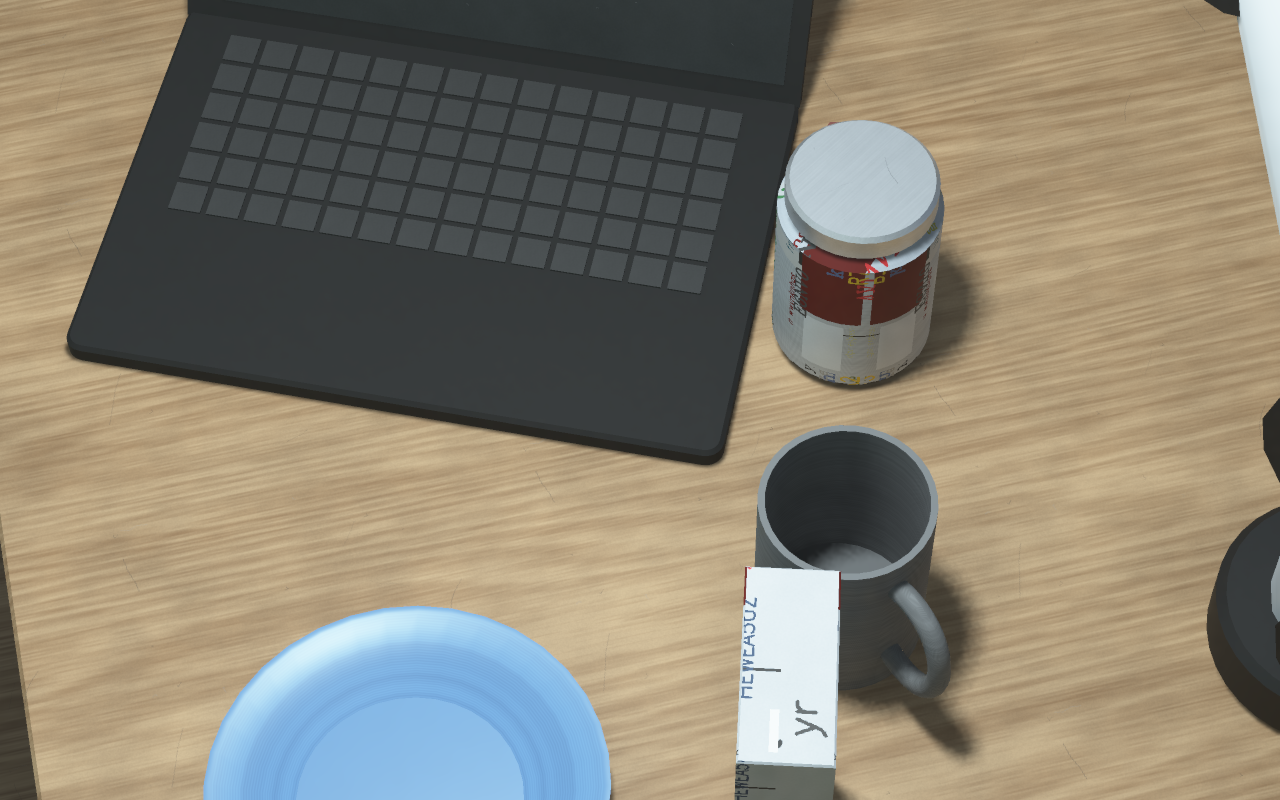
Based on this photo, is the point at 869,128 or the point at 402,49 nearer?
the point at 869,128

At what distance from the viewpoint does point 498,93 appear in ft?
4.753

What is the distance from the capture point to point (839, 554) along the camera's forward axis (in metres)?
1.312

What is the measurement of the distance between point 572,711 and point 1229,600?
28.9cm

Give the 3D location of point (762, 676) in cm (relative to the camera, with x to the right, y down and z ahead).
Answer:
(4.6, 10.3, 108.6)

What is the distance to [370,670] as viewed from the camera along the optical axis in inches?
50.24

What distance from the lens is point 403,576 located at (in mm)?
1314

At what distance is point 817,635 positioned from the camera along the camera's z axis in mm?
1096

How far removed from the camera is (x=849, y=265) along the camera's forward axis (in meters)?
1.285

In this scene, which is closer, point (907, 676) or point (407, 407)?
point (907, 676)

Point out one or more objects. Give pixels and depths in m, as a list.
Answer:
- box (788, 685): 1.084 m
- mug (855, 528): 1.303 m

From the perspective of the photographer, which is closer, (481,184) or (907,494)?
(907,494)

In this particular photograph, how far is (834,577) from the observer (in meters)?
1.109

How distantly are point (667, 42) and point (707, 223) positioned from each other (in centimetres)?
10.1

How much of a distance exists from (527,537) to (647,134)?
0.229 metres

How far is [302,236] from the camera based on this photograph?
1403 millimetres

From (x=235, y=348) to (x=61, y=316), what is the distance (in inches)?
3.62

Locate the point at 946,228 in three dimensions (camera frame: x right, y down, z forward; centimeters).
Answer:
(14.9, -8.3, 141.6)
